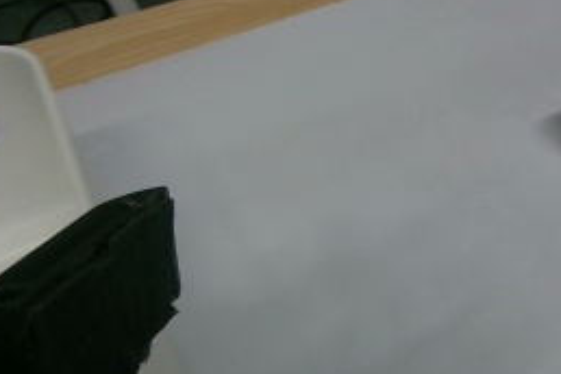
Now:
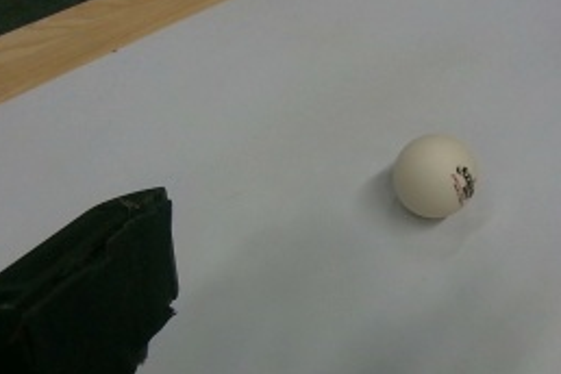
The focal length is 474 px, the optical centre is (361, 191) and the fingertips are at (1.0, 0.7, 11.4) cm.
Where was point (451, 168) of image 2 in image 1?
out of view
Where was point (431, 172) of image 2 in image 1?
out of view
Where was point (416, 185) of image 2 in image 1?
out of view
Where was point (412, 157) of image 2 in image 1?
out of view
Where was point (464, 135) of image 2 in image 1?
out of view
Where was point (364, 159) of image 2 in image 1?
[538, 104]
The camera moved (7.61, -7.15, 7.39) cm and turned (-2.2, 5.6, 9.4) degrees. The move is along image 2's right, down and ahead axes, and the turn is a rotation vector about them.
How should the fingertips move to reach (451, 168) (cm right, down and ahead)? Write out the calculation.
In image 1: out of view, so can't triangulate
Estimated depth ≈ 21.1 cm
Right of the camera = (x − centre x) × depth / focal length = (451 − 361) × 21.1 / 474 = 4.0 cm
Down from the camera = (y − centre y) × depth / focal length = (168 − 191) × 21.1 / 474 = -1.0 cm
Offset = (right, down, depth) − fingertips = (4.0, -1.0, 21.1) − (1.0, 0.7, 11.4) = (3.0, -1.7, 9.7) cm
Would closing now pinch that exact spot? no
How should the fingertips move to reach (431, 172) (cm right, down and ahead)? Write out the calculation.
In image 1: out of view, so can't triangulate
Estimated depth ≈ 21.2 cm
Right of the camera = (x − centre x) × depth / focal length = (431 − 361) × 21.2 / 474 = 3.1 cm
Down from the camera = (y − centre y) × depth / focal length = (172 − 191) × 21.2 / 474 = -0.8 cm
Offset = (right, down, depth) − fingertips = (3.1, -0.8, 21.2) − (1.0, 0.7, 11.4) = (2.1, -1.5, 9.8) cm
Would closing now pinch that exact spot? no
